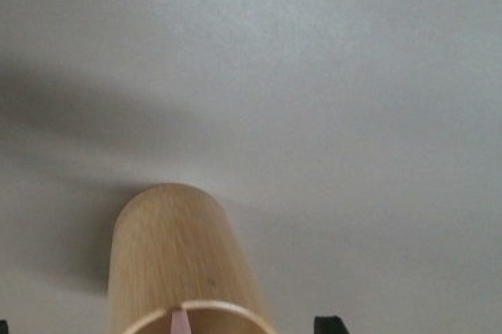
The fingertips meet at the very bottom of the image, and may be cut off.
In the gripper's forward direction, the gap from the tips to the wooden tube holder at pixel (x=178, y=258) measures 8.5 cm.
